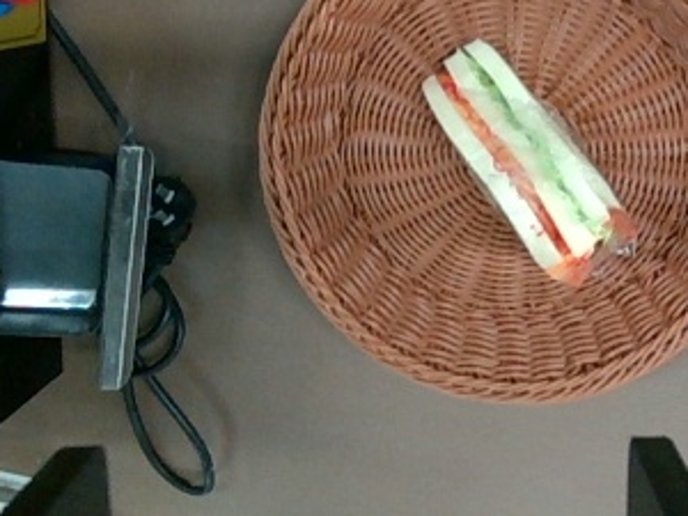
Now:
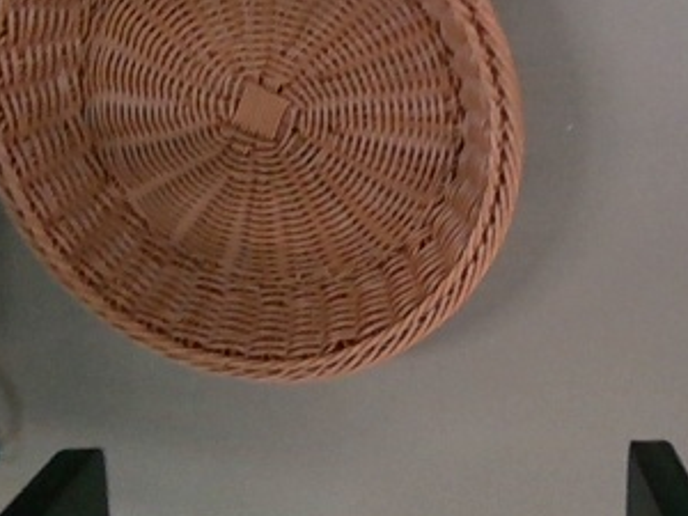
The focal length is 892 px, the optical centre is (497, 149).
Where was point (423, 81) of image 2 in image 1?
[668, 123]
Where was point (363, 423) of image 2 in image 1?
[574, 448]
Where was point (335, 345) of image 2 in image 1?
[580, 368]
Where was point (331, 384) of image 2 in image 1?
[547, 410]
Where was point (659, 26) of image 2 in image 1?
out of view
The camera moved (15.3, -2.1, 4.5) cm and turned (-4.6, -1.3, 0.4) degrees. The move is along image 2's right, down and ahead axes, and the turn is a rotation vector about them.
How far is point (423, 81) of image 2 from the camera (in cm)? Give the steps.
Match in image 1: (668, 123)
Lens distortion: small
Without the rotation = (668, 123) rotated by (4.6, 1.3, -0.4) degrees = (690, 49)
Disparity in x = 690 − 423 = 267 px
Pixels from centre = 690 − 497 = 193 px
Depth = (focal length × move right − pixels from centre × move ahead) ÷ disparity = (892 × 15.3 − 193 × 4.5) ÷ 267 = (13647.6 − 868.5) ÷ 267 = 12779.1 ÷ 267 = 47.9 cm
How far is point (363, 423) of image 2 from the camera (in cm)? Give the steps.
Match in image 1: (574, 448)
Lens distortion: small
Without the rotation = (574, 448) rotated by (4.6, 1.3, -0.4) degrees = (594, 370)
Disparity in x = 594 − 363 = 231 px
Pixels from centre = 594 − 497 = 97 px
Depth = (focal length × move right − pixels from centre × move ahead) ÷ disparity = (892 × 15.3 − 97 × 4.5) ÷ 231 = (13647.6 − 436.5) ÷ 231 = 13211.1 ÷ 231 = 57.2 cm
